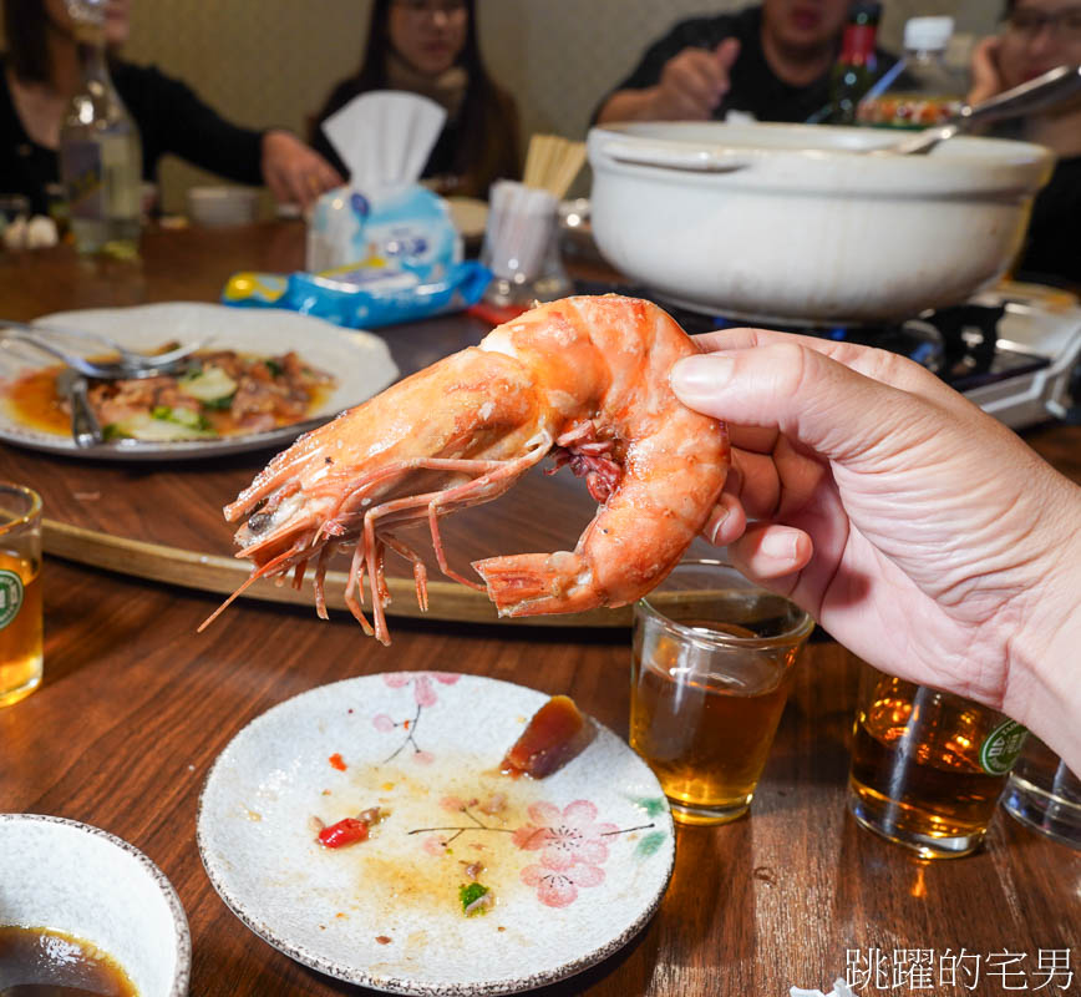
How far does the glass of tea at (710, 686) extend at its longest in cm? 9.0 centimeters
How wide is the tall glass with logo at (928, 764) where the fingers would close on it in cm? 6.3 centimeters
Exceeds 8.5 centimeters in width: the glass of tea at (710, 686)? no
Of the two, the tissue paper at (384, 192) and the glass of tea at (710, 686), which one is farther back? the tissue paper
